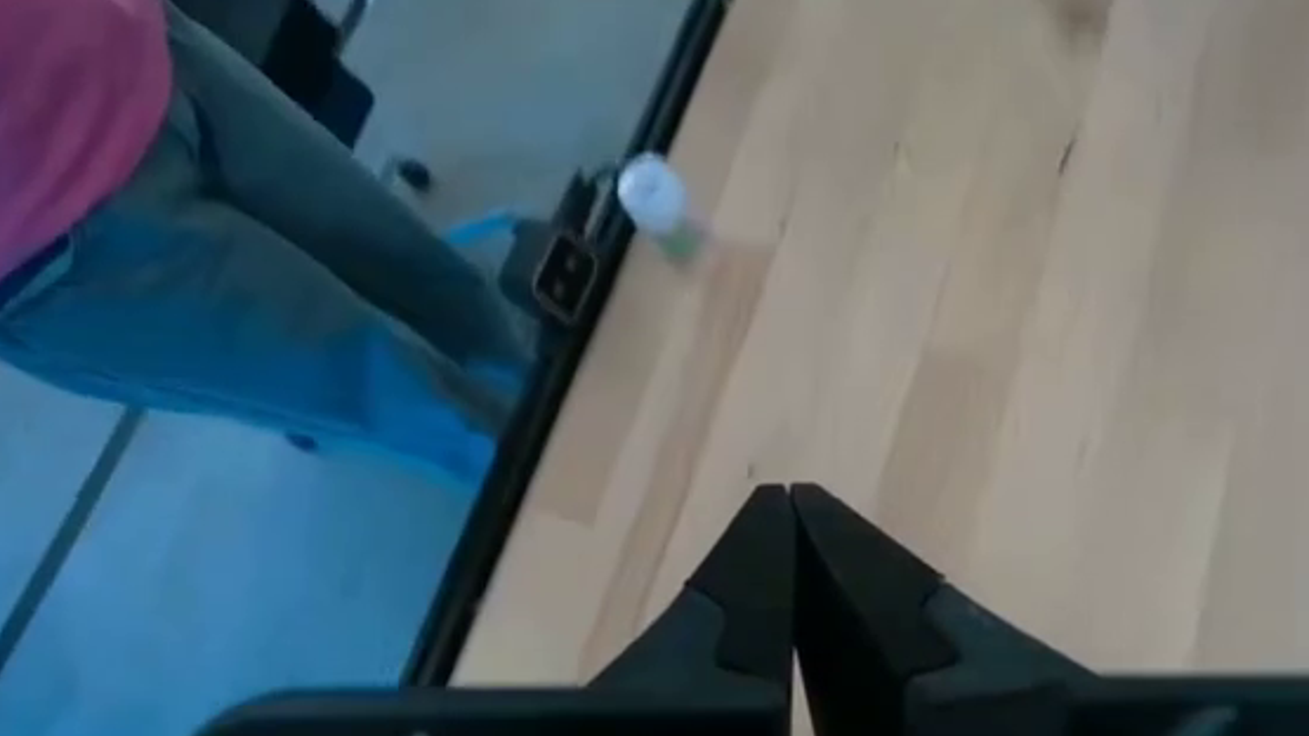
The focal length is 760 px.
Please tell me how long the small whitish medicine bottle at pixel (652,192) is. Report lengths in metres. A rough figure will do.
Around 0.07 m long.
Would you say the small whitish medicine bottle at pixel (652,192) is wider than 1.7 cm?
Yep.
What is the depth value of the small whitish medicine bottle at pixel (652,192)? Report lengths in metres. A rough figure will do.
Somewhere near 0.41 m.
